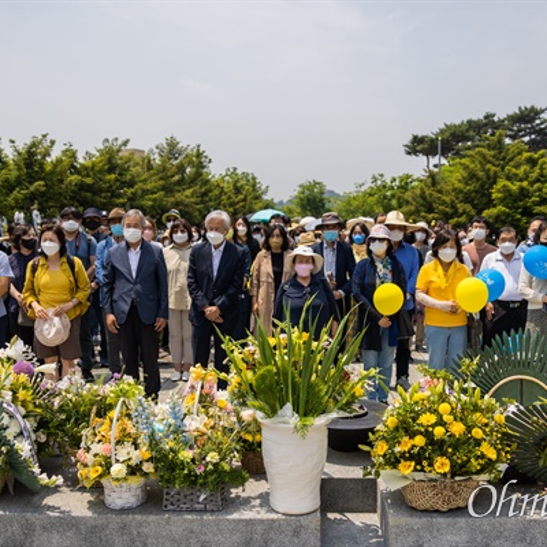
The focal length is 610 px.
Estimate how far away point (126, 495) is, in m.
3.357
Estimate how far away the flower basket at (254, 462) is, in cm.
389.6
